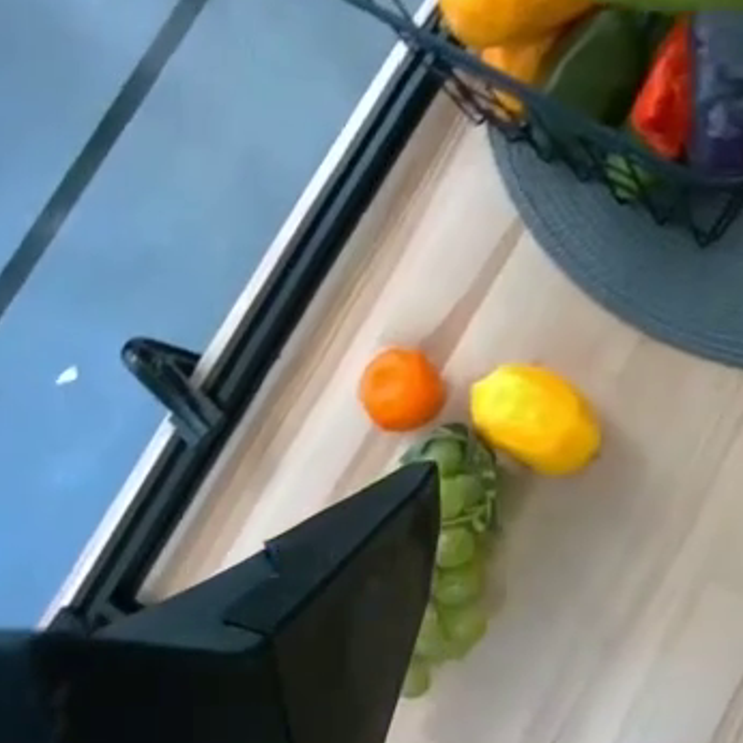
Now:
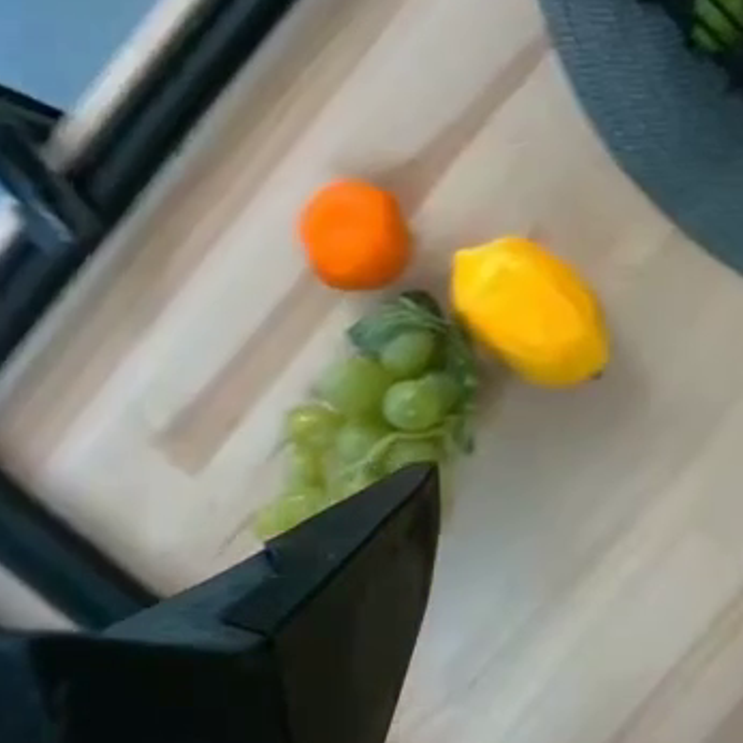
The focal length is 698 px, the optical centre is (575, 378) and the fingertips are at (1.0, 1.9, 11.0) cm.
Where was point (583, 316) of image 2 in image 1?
[571, 409]
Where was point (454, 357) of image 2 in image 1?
[472, 457]
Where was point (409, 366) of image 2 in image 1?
[441, 470]
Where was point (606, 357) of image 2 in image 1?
[599, 440]
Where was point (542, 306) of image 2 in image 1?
[535, 406]
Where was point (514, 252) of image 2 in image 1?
[513, 373]
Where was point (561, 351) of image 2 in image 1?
[558, 440]
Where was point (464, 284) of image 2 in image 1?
[479, 404]
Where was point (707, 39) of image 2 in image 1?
[626, 194]
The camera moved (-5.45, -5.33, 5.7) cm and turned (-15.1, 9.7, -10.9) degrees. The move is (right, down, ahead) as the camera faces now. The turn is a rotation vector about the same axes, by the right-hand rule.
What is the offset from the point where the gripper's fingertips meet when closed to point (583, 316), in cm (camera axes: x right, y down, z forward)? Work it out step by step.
Same point in image 1: (571, 409)
Lens distortion: small
With the camera's turn undone = (571, 409) rotated by (15.1, -9.7, 10.9) degrees = (462, 209)
Disparity in x = 462 - 583 = -121 px
Pixels from centre = 462 - 575 = -113 px
Depth = (focal length * move right - pixels from centre * move ahead) / disparity = (698 * (-5.45) - (-113) * 5.7) / (-121) = (-3804.1 - (-644.1)) / (-121) = -3160 / (-121) = 26.1 cm
Right of the camera = (x - centre x) * depth / focal length = (583 - 575) * 26.1 / 698 = 0.3 cm
Down from the camera = (y - centre y) * depth / focal length = (316 - 378) * 26.1 / 698 = -2.3 cm
From the fingertips = (right, down, depth) - fingertips = (0.3, -2.3, 26.1) - (1.0, 1.9, 11.0) = (-0.7, -4.2, 15.1) cm
Between the fingers? no
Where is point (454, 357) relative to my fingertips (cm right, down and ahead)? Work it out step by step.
Same point in image 1: (472, 457)
Lens distortion: small
With the camera's turn undone = (472, 457) rotated by (15.1, -9.7, 10.9) degrees = (350, 238)
Disparity in y = 238 - 357 = -119 px
Pixels from centre = 238 - 378 = -140 px
Depth = (focal length * move down - pixels from centre * move ahead) / disparity = (698 * (-5.33) - (-140) * 5.7) / (-119) = (-3720.34 - (-798)) / (-119) = -2922.34 / (-119) = 24.6 cm
Right of the camera = (x - centre x) * depth / focal length = (454 - 575) * 24.6 / 698 = -4.3 cm
Down from the camera = (y - centre y) * depth / focal length = (357 - 378) * 24.6 / 698 = -0.7 cm
From the fingertips = (right, down, depth) - fingertips = (-4.3, -0.7, 24.6) - (1.0, 1.9, 11.0) = (-5.3, -2.6, 13.6) cm
Between the fingers? no
